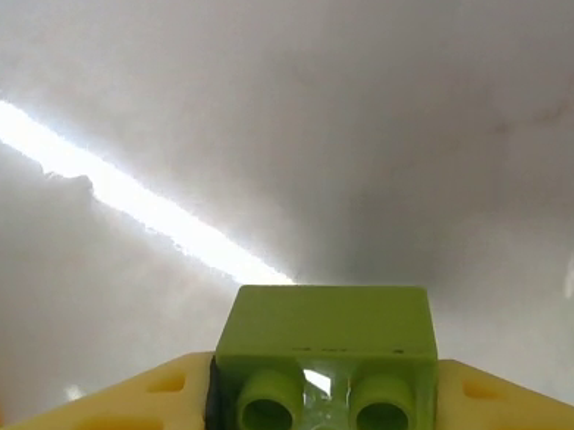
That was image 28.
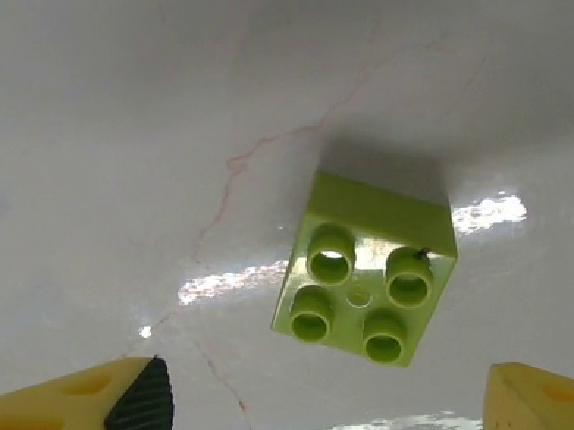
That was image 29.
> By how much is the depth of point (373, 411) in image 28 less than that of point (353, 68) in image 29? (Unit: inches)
1.2 inches
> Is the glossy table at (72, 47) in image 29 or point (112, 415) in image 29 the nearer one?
Point (112, 415) in image 29
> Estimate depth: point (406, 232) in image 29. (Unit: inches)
4.5 inches
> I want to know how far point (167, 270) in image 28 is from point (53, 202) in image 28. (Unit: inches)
1.1 inches
